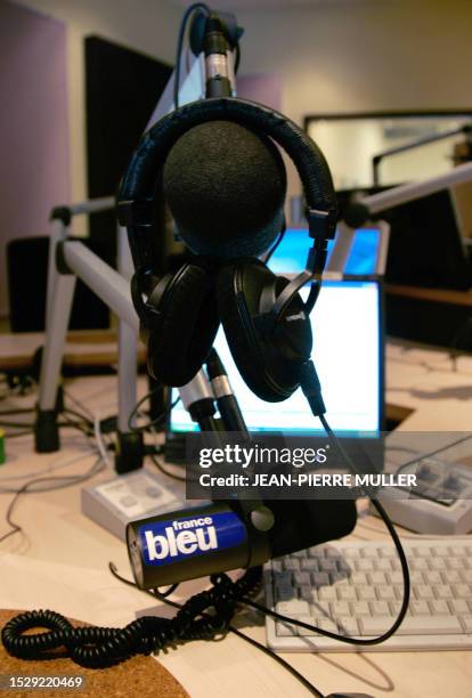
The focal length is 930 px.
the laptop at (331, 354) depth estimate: 103.3 cm
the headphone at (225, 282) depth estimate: 68.7 cm
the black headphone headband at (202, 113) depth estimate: 68.0 cm
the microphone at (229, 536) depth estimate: 74.7 cm
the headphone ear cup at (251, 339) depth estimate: 67.4 cm
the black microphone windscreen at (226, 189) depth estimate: 65.7 cm
